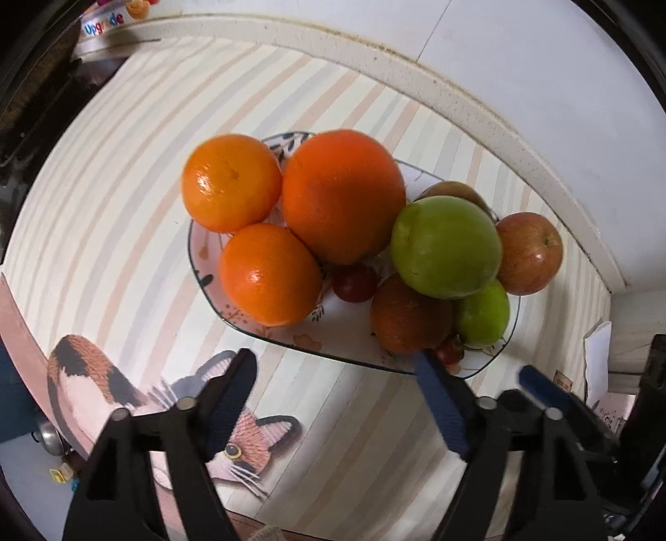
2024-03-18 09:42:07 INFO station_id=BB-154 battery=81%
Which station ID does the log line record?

The station ID recorded is BB-154.

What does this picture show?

A plate of assorted fruit sits on a striped surface beside a cat-shaped item, with dark gripper fingers at the bottom of the view.

Does the surface at (x=430, y=249) appear deeper in the image than the small red fruit at (x=450, y=352)?

No.

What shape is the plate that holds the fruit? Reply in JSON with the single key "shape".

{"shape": "oval"}

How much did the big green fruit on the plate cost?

The photo can't show what the green fruit cost.

What's the camera's distance to the surface at (x=389, y=70) (cm)?

21.4

